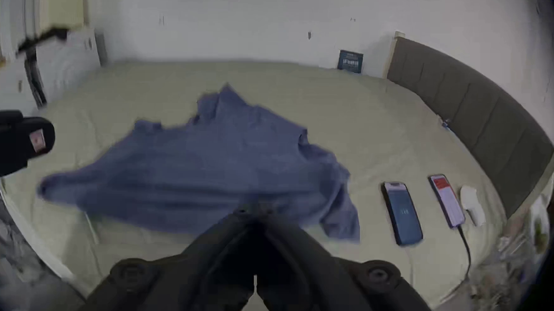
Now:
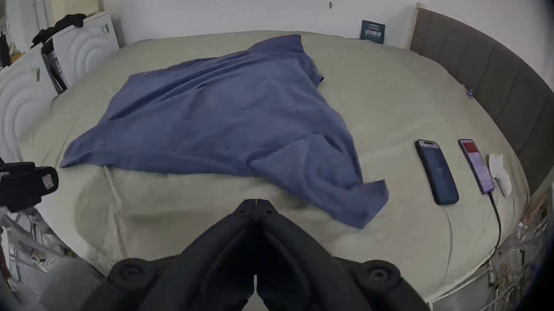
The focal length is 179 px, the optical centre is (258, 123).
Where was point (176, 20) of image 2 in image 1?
[157, 42]
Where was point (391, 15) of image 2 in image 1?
[370, 44]
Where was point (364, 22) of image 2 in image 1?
[342, 52]
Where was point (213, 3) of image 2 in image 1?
[195, 28]
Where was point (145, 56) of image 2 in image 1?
[123, 80]
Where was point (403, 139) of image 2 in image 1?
[371, 183]
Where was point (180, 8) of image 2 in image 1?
[162, 30]
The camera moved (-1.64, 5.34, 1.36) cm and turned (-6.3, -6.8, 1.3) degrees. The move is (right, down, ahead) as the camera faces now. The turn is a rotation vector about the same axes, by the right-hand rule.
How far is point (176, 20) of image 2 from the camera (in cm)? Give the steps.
In image 1: (157, 42)
Lens distortion: too large to triangulate
Estimated depth ≈ 103.9 cm
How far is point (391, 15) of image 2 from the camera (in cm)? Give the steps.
In image 1: (370, 44)
Lens distortion: too large to triangulate
Estimated depth ≈ 79.6 cm
